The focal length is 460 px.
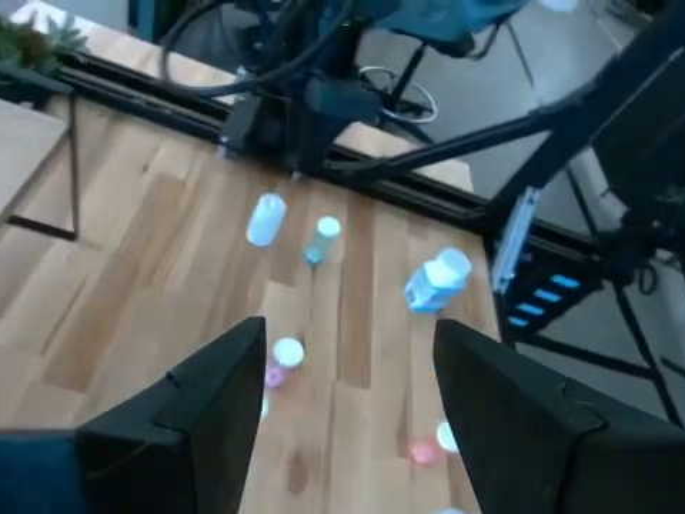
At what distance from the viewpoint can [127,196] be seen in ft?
1.719

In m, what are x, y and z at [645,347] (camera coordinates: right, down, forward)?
(1.327, 0.398, 2.082)

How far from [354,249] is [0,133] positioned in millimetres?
400

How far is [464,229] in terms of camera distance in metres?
0.725

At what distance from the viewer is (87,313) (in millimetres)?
422

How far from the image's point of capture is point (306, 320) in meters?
0.512

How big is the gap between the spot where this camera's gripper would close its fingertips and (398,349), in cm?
44.0

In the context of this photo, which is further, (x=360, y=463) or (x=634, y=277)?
(x=634, y=277)

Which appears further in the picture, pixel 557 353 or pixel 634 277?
pixel 557 353

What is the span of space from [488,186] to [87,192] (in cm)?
63.8

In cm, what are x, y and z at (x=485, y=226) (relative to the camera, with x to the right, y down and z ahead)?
(21.9, -4.7, 72.2)

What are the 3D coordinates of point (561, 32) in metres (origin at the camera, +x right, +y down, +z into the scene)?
(2.065, -2.125, 4.472)

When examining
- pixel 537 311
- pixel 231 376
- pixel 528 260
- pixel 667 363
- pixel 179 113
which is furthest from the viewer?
pixel 667 363

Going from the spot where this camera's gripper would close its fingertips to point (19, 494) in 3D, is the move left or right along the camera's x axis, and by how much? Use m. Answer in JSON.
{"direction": "left", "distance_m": 0.029}

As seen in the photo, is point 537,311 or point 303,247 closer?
point 303,247

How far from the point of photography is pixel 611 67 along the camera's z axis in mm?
529

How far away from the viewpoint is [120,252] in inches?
18.73

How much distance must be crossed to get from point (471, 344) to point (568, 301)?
80.5 centimetres

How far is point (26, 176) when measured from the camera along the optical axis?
1.028 feet

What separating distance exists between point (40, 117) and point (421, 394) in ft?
1.462

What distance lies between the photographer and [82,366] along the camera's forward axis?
39.2 cm

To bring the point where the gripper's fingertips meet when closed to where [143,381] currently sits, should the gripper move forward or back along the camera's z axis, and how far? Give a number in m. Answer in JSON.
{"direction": "forward", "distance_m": 0.294}

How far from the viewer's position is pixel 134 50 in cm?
68.7

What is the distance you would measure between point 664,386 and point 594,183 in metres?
1.404

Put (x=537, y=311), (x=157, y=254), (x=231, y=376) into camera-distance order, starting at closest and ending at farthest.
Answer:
(x=231, y=376) < (x=157, y=254) < (x=537, y=311)

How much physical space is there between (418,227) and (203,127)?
33.8cm

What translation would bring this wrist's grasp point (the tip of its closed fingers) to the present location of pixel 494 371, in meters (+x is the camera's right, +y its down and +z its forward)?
(0.022, 0.000, -0.029)
